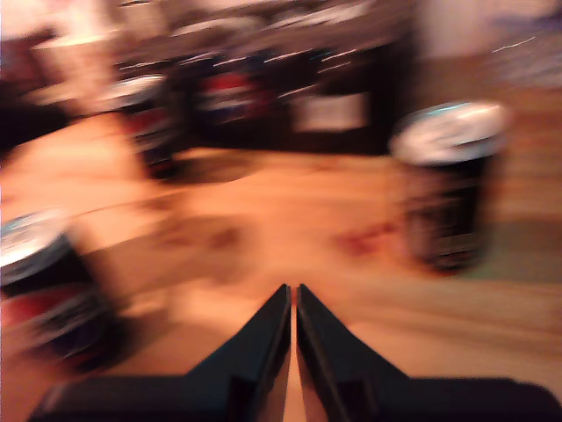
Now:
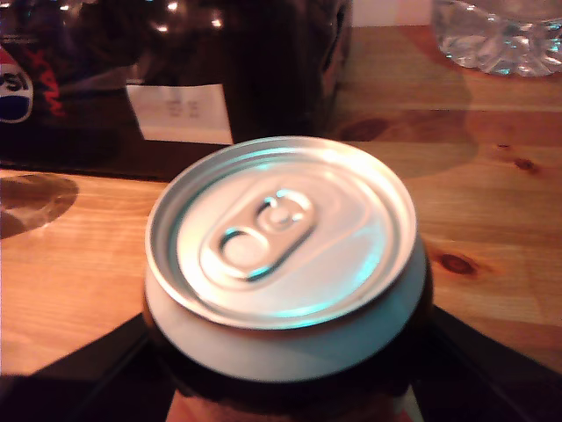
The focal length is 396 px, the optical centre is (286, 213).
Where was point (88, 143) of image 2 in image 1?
[269, 132]
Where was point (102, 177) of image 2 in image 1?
[271, 152]
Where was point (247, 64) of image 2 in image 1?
[369, 84]
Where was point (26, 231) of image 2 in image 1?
[238, 179]
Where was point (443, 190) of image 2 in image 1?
hidden
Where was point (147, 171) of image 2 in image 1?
[301, 148]
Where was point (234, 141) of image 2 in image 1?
[356, 127]
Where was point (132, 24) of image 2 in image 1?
[309, 66]
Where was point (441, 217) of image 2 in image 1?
hidden
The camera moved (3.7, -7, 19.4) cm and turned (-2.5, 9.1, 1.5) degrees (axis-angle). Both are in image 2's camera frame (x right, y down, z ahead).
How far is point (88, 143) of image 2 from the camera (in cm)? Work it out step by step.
Same point in image 1: (269, 132)
Lens distortion: small
Without the rotation = (269, 132) rotated by (2.5, -9.1, -1.5) degrees = (202, 113)
Parallax in x = 202 - 88 = 114 px
Pixels from centre = 202 - 286 = -84 px
Depth = (focal length * move right - pixels from centre * move ahead) / parallax = (396 * 3.7 - (-84) * 19.4) / 114 = (1465.2 - (-1629.6)) / 114 = 3094.8 / 114 = 27.1 cm
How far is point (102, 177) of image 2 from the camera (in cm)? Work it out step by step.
Same point in image 1: (271, 152)
Lens distortion: small
Without the rotation = (271, 152) rotated by (2.5, -9.1, -1.5) degrees = (205, 134)
Parallax in x = 205 - 102 = 103 px
Pixels from centre = 205 - 286 = -81 px
Depth = (focal length * move right - pixels from centre * move ahead) / parallax = (396 * 3.7 - (-81) * 19.4) / 103 = (1465.2 - (-1571.4)) / 103 = 3036.6 / 103 = 29.5 cm
